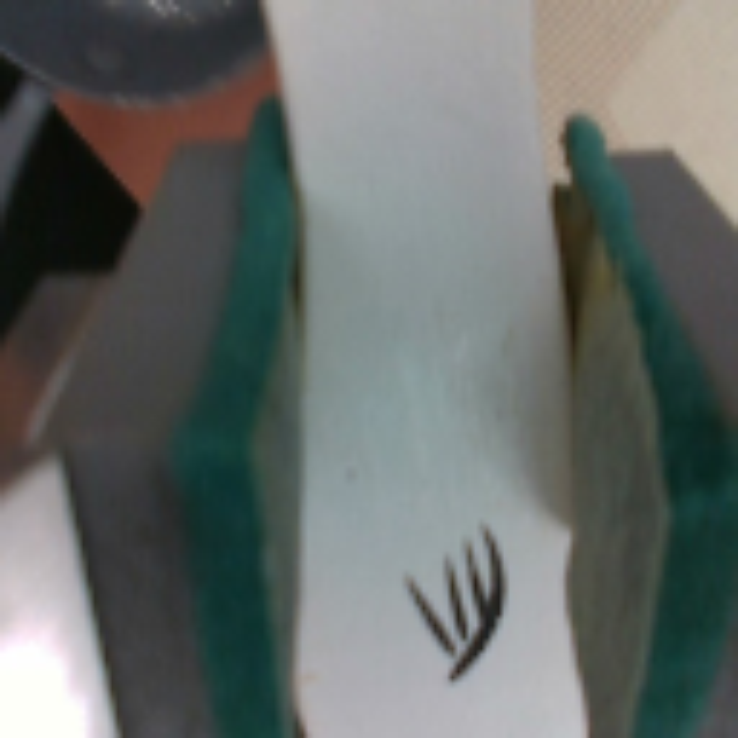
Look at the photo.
Judging by eye, the point at [723, 129] is 25.1 centimeters from the camera.
The distance of the point at [567, 43] from the point at [100, 112] is about 15.4 centimeters.
The camera's distance to the point at [54, 164] comes out to 24.6 centimeters.
The z-distance from the camera to the point at [585, 72] is 23.7 centimeters.
